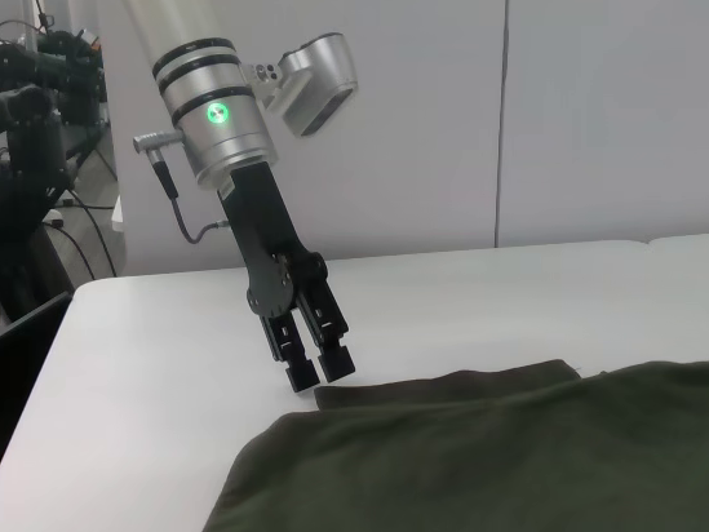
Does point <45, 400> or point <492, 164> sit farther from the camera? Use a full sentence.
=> For point <45, 400> versus point <492, 164>, the deeper object is point <492, 164>.
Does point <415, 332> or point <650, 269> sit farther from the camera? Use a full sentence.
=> For point <415, 332> versus point <650, 269>, the deeper object is point <650, 269>.
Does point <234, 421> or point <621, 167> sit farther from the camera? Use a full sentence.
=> For point <234, 421> versus point <621, 167>, the deeper object is point <621, 167>.
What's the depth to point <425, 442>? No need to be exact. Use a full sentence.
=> From the viewpoint of this photo, point <425, 442> is 0.47 meters away.
